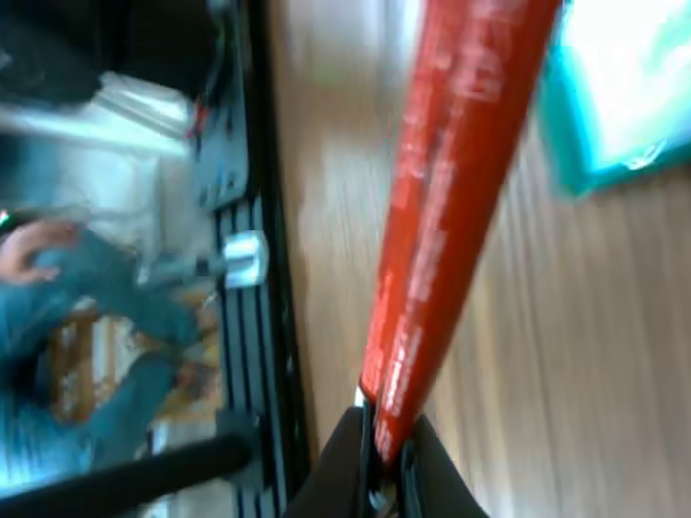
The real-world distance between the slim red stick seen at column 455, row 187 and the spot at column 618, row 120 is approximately 120 mm.
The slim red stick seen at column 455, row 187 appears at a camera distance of 59 mm.
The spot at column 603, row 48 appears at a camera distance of 148 mm.
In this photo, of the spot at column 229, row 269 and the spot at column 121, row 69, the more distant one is the spot at column 229, row 269.
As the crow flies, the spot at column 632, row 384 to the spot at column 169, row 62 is 282 mm.
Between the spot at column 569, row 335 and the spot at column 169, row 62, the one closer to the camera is the spot at column 569, row 335.
